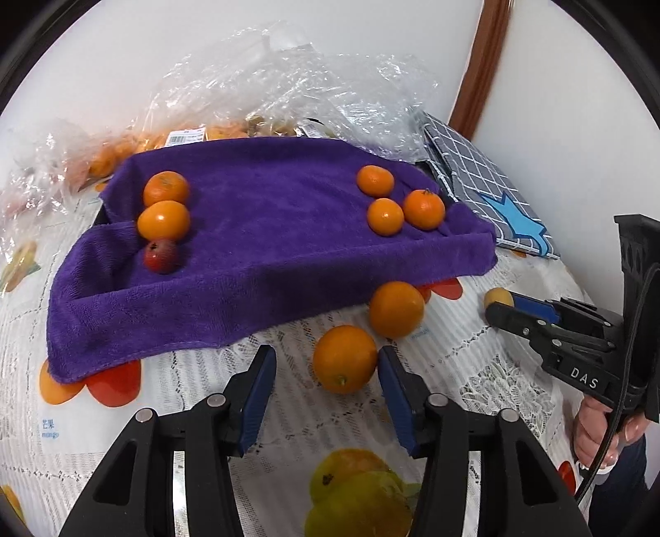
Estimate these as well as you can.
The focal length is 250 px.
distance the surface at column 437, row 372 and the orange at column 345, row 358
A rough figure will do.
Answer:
~74 mm
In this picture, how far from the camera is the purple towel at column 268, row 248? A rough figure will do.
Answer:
~176 mm
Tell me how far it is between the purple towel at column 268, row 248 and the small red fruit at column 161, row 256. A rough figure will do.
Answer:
~75 mm
